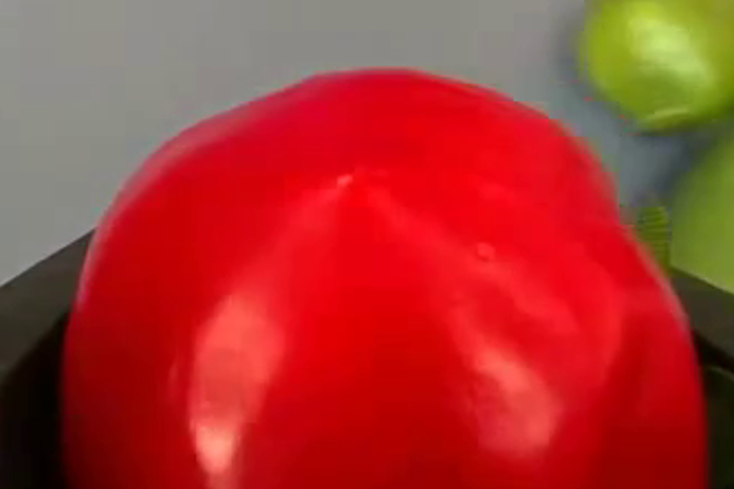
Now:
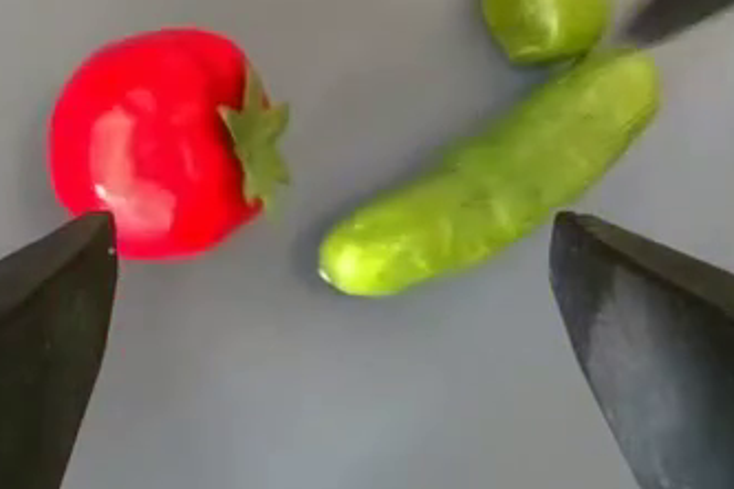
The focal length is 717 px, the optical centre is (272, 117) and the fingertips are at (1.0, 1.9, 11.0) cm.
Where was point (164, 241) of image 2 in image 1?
out of view
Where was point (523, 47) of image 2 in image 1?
[659, 110]
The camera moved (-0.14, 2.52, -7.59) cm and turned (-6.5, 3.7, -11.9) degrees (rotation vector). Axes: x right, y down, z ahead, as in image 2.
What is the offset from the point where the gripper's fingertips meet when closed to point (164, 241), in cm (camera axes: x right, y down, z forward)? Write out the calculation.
Match in image 1: out of view, so can't triangulate
Estimated depth ≈ 18.5 cm
Right of the camera = (x - centre x) · depth / focal length = (164 - 272) · 18.5 / 717 = -2.8 cm
Down from the camera = (y - centre y) · depth / focal length = (241 - 117) · 18.5 / 717 = 3.2 cm
Offset = (right, down, depth) - fingertips = (-2.8, 3.2, 18.5) - (1.0, 1.9, 11.0) = (-3.8, 1.3, 7.5) cm
If I closed now, would that point be between the fingertips? no
